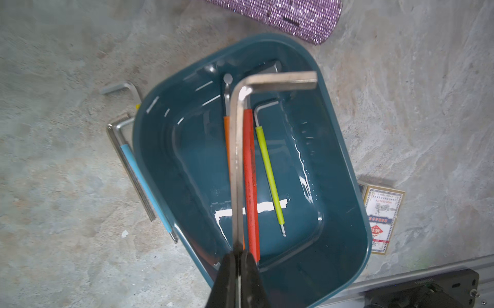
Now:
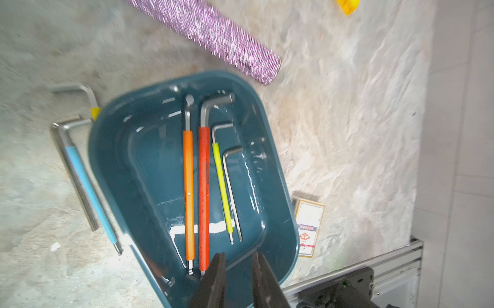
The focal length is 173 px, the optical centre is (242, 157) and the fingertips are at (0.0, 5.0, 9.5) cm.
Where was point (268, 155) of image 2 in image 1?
[326, 134]
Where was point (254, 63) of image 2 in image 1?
[304, 17]
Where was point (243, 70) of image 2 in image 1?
[289, 30]
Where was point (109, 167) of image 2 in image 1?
[155, 161]
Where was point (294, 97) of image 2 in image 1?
[359, 54]
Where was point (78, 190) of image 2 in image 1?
[135, 184]
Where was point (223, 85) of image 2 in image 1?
[266, 53]
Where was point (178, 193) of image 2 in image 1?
[223, 182]
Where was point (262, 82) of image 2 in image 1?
[314, 41]
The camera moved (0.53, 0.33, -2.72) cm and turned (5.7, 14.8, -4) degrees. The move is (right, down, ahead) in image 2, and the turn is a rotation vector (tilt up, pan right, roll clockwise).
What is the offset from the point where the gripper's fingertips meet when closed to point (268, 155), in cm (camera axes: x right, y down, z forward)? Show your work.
Match in image 1: (326, 134)
Lens distortion: small
Without the rotation = (326, 134) rotated by (-5.7, -14.8, 4) degrees = (276, 157)
Disparity in x = 276 - 268 = 8 px, too small to triangulate
Depth ~ 20.7 cm
Right of the camera = (x - centre x) * depth / focal length = (268 - 242) * 20.7 / 173 = 3.1 cm
Down from the camera = (y - centre y) * depth / focal length = (155 - 157) * 20.7 / 173 = -0.2 cm
Offset = (right, down, depth) - fingertips = (3.1, -0.2, 20.7) - (0.0, 5.0, 9.5) = (3.1, -5.2, 11.2) cm
Between the fingers? no
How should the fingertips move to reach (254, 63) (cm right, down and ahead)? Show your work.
Match in image 1: (304, 17)
Lens distortion: small
Without the rotation = (304, 17) rotated by (-5.7, -14.8, 4) degrees = (262, 53)
Disparity in y = 53 - 63 = -10 px
Pixels from centre = 53 - 157 = -104 px
Depth = (focal length * move down - pixels from centre * move ahead) / disparity = (173 * 0.33 - (-104) * (-2.72)) / (-10) = (57.09 - 282.88) / (-10) = -225.79 / (-10) = 22.6 cm
Right of the camera ~ 1.6 cm
Down from the camera ~ -11.6 cm
Offset = (right, down, depth) - fingertips = (1.6, -11.6, 22.6) - (0.0, 5.0, 9.5) = (1.6, -16.6, 13.1) cm
Between the fingers? no
